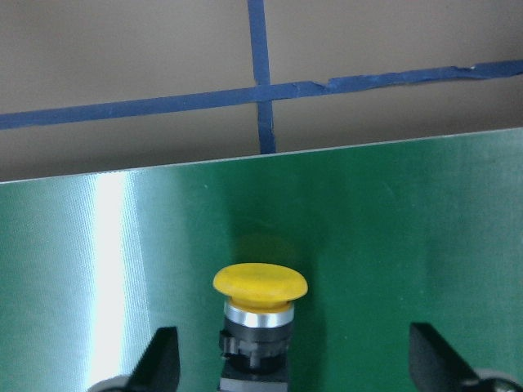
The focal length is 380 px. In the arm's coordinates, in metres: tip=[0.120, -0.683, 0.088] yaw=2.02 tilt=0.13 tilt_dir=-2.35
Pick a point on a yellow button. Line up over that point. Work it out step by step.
Yellow button: at (259, 298)
Where the gripper would land: (291, 332)
Gap right in the image ≈ -0.013 m
Gap up in the image ≈ 0.015 m
Image right, in the arm's axes = (cos(yaw), sin(yaw)) = (cos(2.02), sin(2.02)) = (-0.434, 0.901)
Image up, in the arm's axes = (-sin(yaw), cos(yaw)) = (-0.901, -0.434)
Move = gap right × image right + gap up × image up = -0.013 × (-0.434, 0.901) + 0.015 × (-0.901, -0.434) = (-0.008, -0.018) m
Goal = tip + move = (0.120, -0.683) + (-0.008, -0.018) = (0.112, -0.701) m
Distance to move = √((-0.008)² + (-0.018)²) = 0.01970 m
Lined up before moving (within 0.02 m)? 0.01970 < 0.02, so yes
